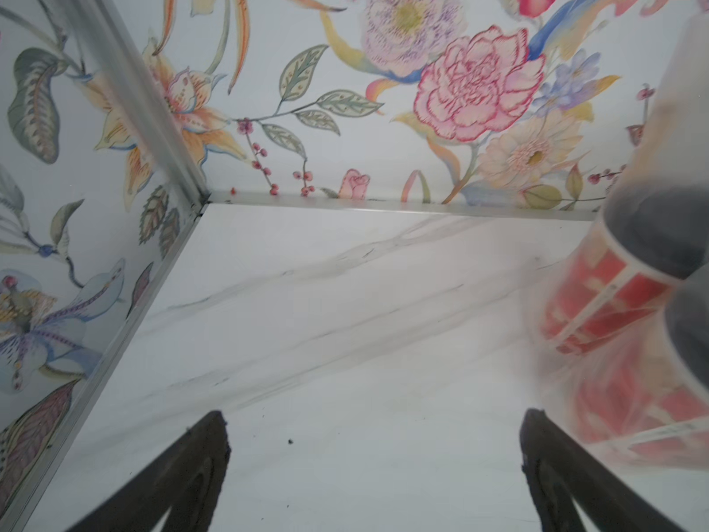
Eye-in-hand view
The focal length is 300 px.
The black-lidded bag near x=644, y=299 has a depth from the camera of 21 centimetres.
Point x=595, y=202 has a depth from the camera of 46 centimetres.
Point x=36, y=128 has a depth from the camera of 33 centimetres.
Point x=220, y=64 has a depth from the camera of 39 centimetres.
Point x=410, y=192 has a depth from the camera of 49 centimetres.
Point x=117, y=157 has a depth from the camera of 43 centimetres.
